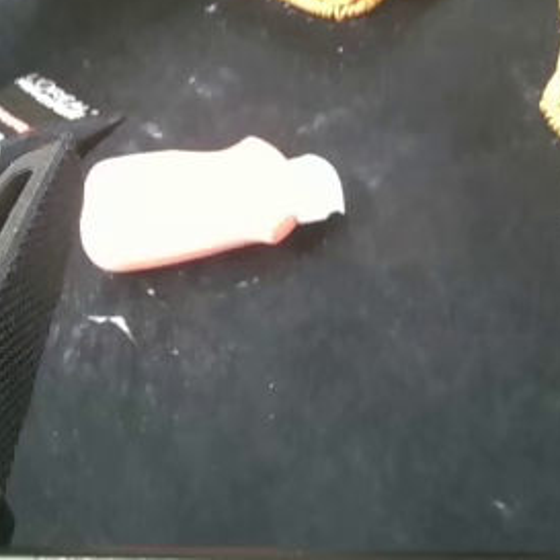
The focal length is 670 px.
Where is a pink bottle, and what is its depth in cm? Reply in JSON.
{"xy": [183, 204], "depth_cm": 29.3}
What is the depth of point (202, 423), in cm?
27.0
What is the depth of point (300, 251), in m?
0.30
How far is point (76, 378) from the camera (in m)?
0.29
